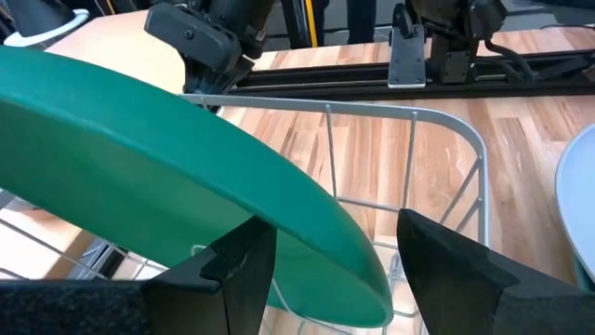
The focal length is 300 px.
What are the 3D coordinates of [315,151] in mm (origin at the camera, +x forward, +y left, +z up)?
(399, -21, 26)

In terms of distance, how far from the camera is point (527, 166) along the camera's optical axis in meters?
0.32

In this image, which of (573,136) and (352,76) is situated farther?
(352,76)

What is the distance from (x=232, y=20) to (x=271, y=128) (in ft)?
0.72

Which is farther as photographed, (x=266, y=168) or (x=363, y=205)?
(x=363, y=205)

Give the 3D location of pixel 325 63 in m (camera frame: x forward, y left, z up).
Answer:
(0.548, -0.047, 0.195)

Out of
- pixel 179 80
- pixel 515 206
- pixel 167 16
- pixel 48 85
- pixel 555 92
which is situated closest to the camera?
pixel 48 85

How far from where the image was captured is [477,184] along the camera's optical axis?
31.6 cm

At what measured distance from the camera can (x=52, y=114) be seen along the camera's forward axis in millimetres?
67

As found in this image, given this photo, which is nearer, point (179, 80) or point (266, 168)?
point (266, 168)

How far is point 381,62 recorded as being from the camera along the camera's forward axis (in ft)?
1.68

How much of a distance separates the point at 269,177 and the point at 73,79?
0.177 ft

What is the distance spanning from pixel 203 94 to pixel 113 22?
109.4cm

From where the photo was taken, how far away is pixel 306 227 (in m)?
0.08

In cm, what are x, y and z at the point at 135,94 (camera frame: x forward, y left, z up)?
(7.5, 4.1, 1.9)

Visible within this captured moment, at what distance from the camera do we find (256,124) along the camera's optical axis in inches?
18.34

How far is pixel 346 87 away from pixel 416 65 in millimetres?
107

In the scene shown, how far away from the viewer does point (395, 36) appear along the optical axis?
51.0cm

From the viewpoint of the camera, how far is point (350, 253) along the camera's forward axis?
9.1cm

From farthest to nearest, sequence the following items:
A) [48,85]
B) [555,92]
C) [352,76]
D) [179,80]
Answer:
1. [179,80]
2. [352,76]
3. [555,92]
4. [48,85]

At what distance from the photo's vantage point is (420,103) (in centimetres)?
42.2

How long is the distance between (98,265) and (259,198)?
34.9 centimetres

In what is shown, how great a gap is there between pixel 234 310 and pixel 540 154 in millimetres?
385
